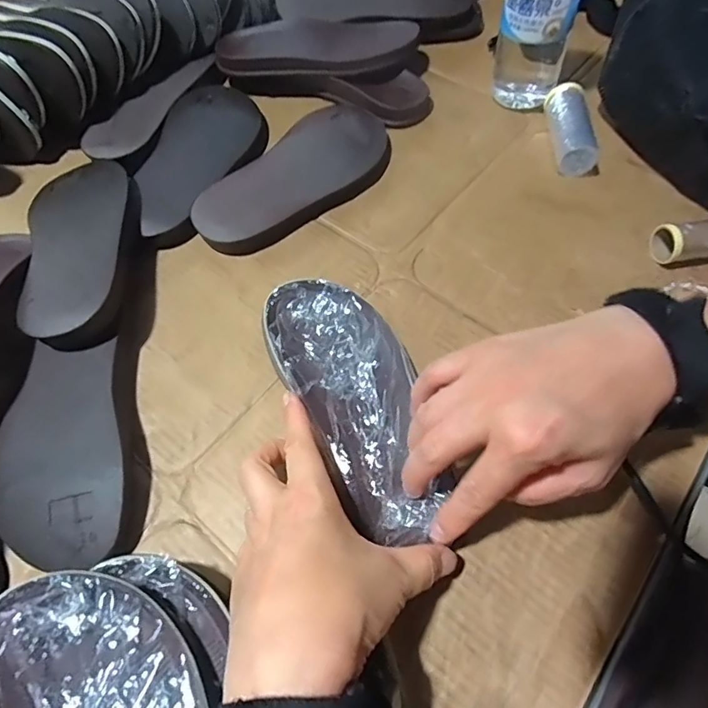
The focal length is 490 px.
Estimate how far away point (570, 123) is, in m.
0.43
